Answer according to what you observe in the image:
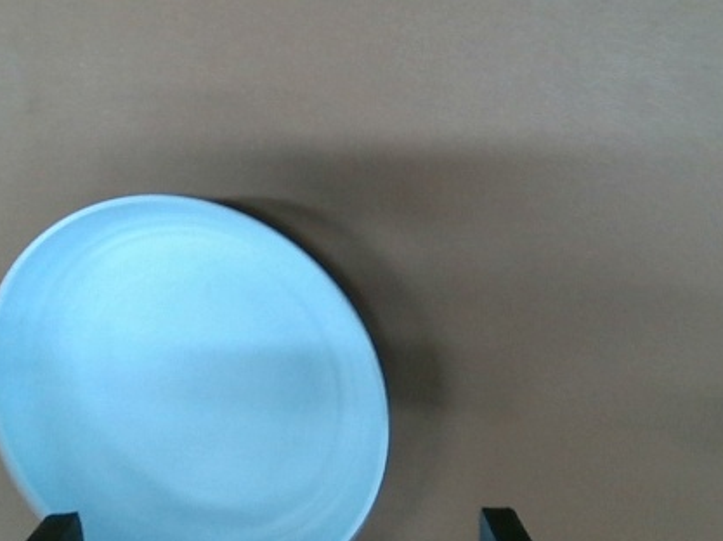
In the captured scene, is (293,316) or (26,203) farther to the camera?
(26,203)

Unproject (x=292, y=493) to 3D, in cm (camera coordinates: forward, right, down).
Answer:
(32.6, -3.4, 10.9)

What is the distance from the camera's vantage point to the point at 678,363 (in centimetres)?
28.3

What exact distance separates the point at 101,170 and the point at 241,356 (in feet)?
0.378

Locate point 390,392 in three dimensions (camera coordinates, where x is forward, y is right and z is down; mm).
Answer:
(315, 13, 57)

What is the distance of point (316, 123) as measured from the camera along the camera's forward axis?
0.975ft

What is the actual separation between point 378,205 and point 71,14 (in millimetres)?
173

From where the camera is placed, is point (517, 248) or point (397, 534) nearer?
point (517, 248)

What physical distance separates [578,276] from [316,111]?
5.22 inches

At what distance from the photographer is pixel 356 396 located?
307 millimetres

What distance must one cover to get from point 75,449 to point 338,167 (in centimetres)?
20.3

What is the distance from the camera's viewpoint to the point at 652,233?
27.5cm

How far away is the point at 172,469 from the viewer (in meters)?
0.340

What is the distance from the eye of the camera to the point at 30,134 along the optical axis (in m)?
0.330

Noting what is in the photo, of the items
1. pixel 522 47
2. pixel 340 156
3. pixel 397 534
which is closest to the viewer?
pixel 522 47

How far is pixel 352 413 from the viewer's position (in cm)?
30.9

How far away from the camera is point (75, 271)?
0.320 meters

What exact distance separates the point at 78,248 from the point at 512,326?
0.204 meters

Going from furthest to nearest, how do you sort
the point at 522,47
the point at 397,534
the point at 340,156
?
the point at 397,534, the point at 340,156, the point at 522,47

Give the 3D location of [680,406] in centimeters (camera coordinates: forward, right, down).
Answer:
(28.6, 13.3, 5.7)

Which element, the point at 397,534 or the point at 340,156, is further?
the point at 397,534

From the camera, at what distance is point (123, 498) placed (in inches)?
13.53

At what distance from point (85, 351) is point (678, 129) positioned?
0.951ft
